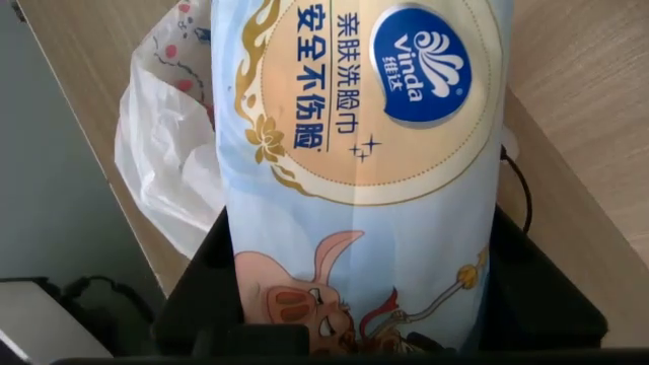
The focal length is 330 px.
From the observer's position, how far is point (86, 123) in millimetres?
290

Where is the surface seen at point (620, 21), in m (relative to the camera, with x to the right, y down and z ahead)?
(0.293, -0.157, 0.324)

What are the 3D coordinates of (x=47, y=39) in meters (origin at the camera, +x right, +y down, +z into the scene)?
(-0.259, -0.133, 0.306)

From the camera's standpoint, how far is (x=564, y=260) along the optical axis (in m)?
0.370

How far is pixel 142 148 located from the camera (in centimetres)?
24.1

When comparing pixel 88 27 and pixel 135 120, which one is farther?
pixel 88 27

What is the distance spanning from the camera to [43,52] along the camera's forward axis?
11.87 inches

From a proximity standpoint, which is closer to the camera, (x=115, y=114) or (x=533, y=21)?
(x=115, y=114)

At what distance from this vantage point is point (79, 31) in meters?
0.317

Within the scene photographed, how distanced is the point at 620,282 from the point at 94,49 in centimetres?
61.4

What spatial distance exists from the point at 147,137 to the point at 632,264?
52.9cm

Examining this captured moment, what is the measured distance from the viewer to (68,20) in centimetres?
31.8

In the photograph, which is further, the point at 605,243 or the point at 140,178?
the point at 605,243

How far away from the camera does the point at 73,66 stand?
0.998 ft

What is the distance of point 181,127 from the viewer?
9.66 inches

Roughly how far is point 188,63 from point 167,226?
0.152 meters

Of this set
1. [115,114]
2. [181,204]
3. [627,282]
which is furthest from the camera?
[627,282]

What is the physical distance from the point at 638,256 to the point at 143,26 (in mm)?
616

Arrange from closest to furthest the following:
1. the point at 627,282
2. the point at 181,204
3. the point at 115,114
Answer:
1. the point at 181,204
2. the point at 115,114
3. the point at 627,282

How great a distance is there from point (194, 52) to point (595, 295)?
1.617 feet

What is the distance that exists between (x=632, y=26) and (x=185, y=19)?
1.390 ft

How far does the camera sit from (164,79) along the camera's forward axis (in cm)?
28.0

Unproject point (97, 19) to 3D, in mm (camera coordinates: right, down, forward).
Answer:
(-226, -161, 327)
